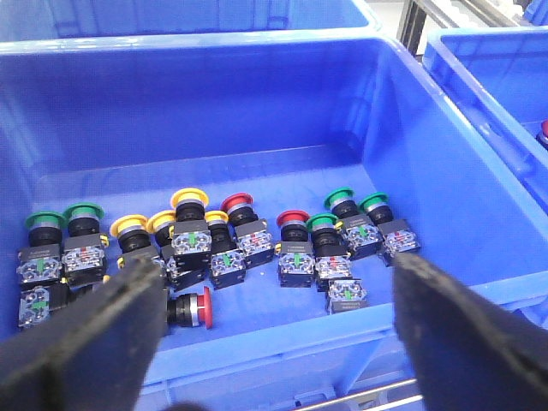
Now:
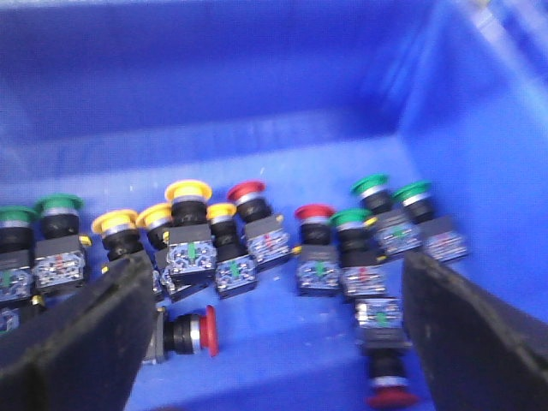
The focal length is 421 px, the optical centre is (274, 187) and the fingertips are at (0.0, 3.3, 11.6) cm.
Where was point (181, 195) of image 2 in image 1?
[183, 199]
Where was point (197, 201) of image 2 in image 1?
[197, 203]
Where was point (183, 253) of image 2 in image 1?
[185, 241]
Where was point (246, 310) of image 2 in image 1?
[236, 298]
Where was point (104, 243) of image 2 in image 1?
[120, 241]
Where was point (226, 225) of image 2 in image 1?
[220, 227]
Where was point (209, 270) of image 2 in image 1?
[206, 252]
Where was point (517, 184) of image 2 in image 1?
[453, 188]
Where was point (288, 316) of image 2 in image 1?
[272, 301]
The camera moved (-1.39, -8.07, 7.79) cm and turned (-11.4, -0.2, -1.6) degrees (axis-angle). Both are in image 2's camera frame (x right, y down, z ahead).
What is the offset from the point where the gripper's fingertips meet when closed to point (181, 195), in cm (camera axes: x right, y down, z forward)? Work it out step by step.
Same point in image 1: (183, 199)
Lens distortion: small
Corrected for the turn = (183, 199) rotated by (11.4, 0.2, 1.6) degrees = (184, 112)
Parallax in y = 112 − 195 = -83 px
Pixels from centre = 112 − 187 = -75 px
Depth = (focal length × move down − pixels from centre × move ahead) / parallax = (421 × (-8.07) − (-75) × 7.79) / (-83) = (-3397.47 − (-584.25)) / (-83) = -2813.22 / (-83) = 33.9 cm
Right of the camera = (x − centre x) × depth / focal length = (181 − 274) × 33.9 / 421 = -7.5 cm
Down from the camera = (y − centre y) × depth / focal length = (195 − 187) × 33.9 / 421 = 0.6 cm
From the fingertips = (right, down, depth) − fingertips = (-7.5, 0.6, 33.9) − (0.0, 3.3, 11.6) = (-7.5, -2.7, 22.3) cm
Is that point where the fingertips would close? no
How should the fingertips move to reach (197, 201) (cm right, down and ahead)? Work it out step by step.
Same point in image 1: (197, 203)
Lens distortion: small
Corrected for the turn = (197, 203) rotated by (11.4, 0.2, 1.6) degrees = (198, 116)
Parallax in y = 116 − 201 = -85 px
Pixels from centre = 116 − 187 = -71 px
Depth = (focal length × move down − pixels from centre × move ahead) / parallax = (421 × (-8.07) − (-71) × 7.79) / (-85) = (-3397.47 − (-553.09)) / (-85) = -2844.38 / (-85) = 33.5 cm
Right of the camera = (x − centre x) × depth / focal length = (197 − 274) × 33.5 / 421 = -6.1 cm
Down from the camera = (y − centre y) × depth / focal length = (201 − 187) × 33.5 / 421 = 1.1 cm
From the fingertips = (right, down, depth) − fingertips = (-6.1, 1.1, 33.5) − (0.0, 3.3, 11.6) = (-6.1, -2.2, 21.9) cm
Is that point where the fingertips would close? no
